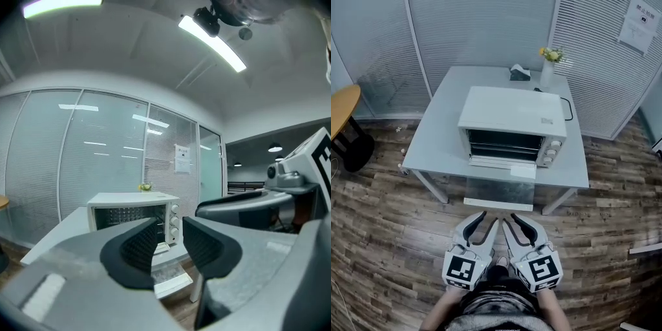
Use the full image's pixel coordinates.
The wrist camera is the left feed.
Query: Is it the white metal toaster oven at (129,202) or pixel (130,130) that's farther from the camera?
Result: Pixel (130,130).
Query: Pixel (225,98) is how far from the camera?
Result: 2.32 m.
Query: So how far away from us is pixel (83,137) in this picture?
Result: 1.04 m.
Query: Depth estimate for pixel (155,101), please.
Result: 1.58 m.
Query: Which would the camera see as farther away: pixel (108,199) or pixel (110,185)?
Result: Pixel (110,185).
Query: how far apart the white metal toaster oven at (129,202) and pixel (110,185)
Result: 0.95 m.
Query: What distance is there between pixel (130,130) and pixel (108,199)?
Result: 1.19 m.
